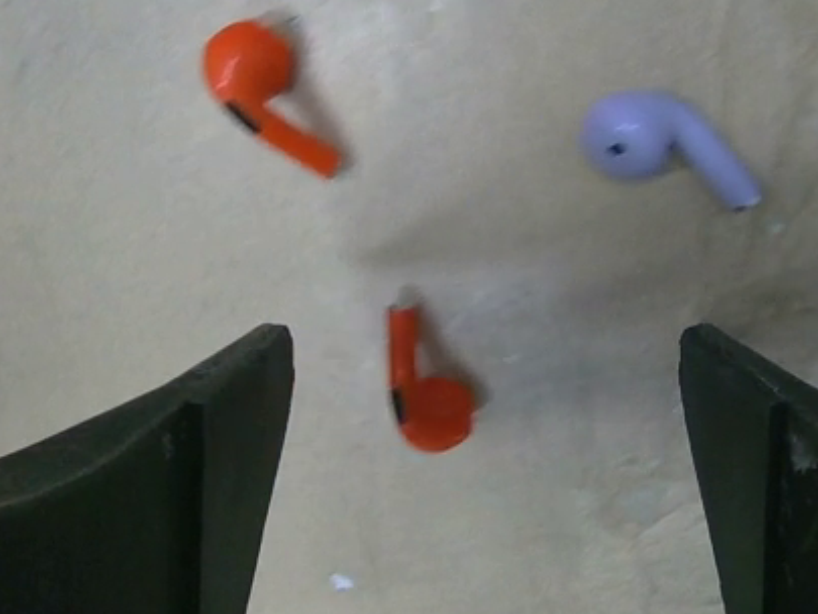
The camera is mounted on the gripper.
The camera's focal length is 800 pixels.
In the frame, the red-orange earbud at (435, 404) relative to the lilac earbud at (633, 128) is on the left.
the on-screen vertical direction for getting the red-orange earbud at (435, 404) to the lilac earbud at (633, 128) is up
